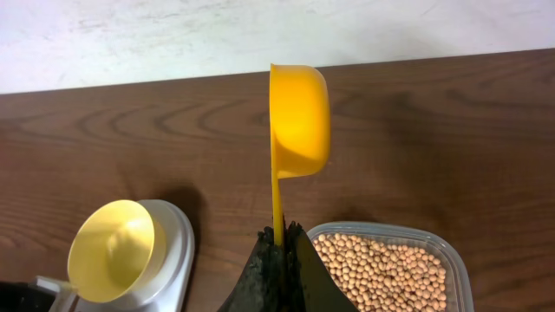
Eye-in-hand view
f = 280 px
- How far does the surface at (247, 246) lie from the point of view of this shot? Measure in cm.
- 38.4cm.
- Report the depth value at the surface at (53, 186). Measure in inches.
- 20.7in.
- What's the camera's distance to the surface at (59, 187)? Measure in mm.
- 520mm.
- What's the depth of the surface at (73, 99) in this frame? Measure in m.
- 0.631m.
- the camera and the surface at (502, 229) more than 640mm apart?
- No.
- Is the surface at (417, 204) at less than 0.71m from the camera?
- Yes.
